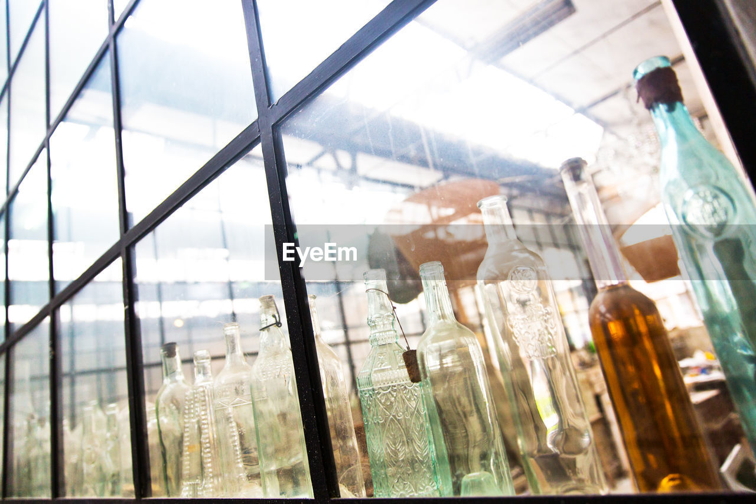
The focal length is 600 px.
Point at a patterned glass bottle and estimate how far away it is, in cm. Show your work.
Position in the image: (534, 361)
Opposite edges: (491, 196), (571, 491)
Size in pixels = √((571 - 491)² + (491 - 196)²) = 306 px
True size ≈ 29.7 cm
Depth = focal length × true size / size in pixels = 600 × 29.7 / 306 = 58.2 cm
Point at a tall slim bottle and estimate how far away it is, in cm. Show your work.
Position in the image: (638, 360)
Opposite edges: (567, 161), (683, 490)
Size in pixels = √((683 - 567)² + (490 - 161)²) = 349 px
True size ≈ 29.2 cm
Depth = focal length × true size / size in pixels = 600 × 29.2 / 349 = 50.2 cm
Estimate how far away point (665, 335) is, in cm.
49.3
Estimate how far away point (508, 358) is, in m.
0.60
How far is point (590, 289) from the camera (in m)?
0.55
